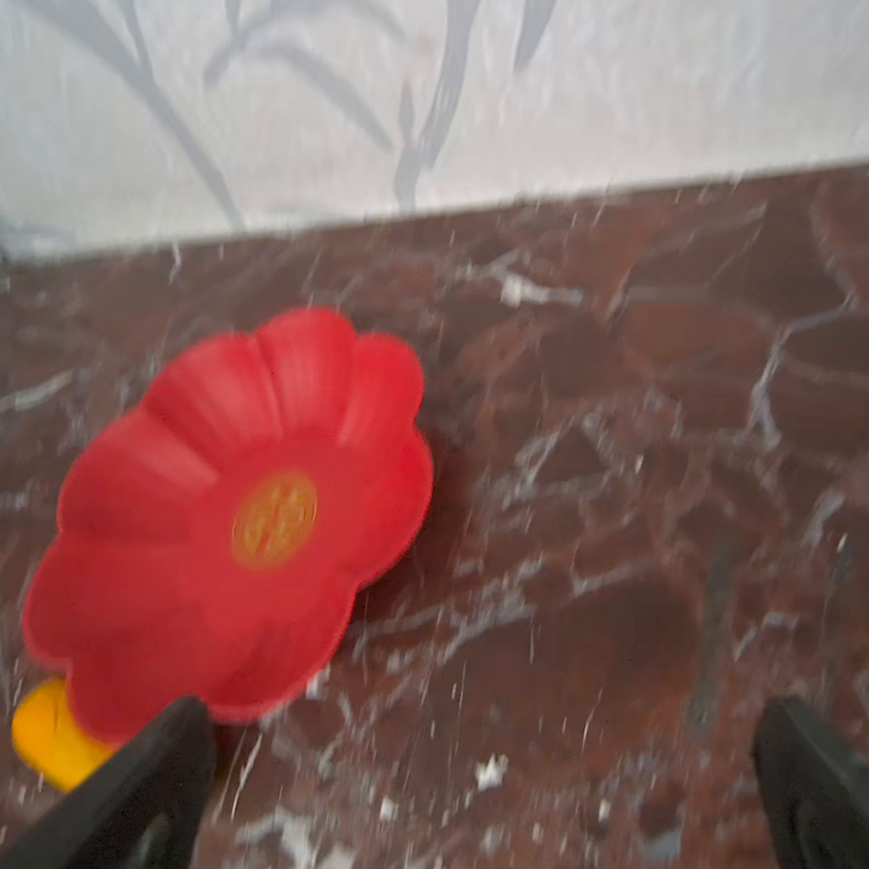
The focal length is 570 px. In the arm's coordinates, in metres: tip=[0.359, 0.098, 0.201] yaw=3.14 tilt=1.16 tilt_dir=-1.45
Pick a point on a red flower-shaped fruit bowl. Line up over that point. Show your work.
Red flower-shaped fruit bowl: pixel (246, 500)
Going straight down, the gripper lands at: (602, 821)
Gap right in the picture: about -0.211 m
Gap up in the picture: about 0.172 m
Picture right, in the arm's axes = (cos(yaw), sin(yaw)) = (cos(3.14), sin(3.14)) = (-1.000, 0.002)
Picture up, in the arm's axes = (-sin(yaw), cos(yaw)) = (-0.002, -1.000)
Move = gap right * picture right + gap up * picture up = -0.211 * (-1.000, 0.002) + 0.172 * (-0.002, -1.000) = (0.211, -0.172) m
Target = tip + move = (0.359, 0.098) + (0.211, -0.172) = (0.570, -0.074) m
Distance to move = sqrt(0.211^2 + (-0.172)^2) = 0.272 m
Lined up already (within 0.02 m)? 0.272 >= 0.02, so no
